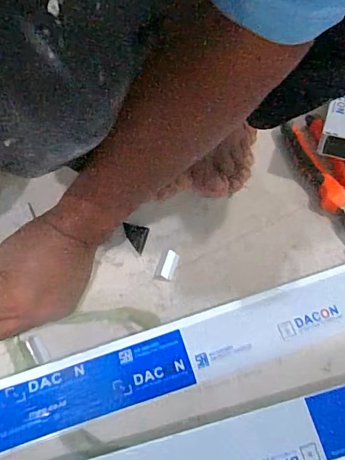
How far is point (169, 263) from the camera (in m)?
0.475
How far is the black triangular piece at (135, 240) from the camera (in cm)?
49.2
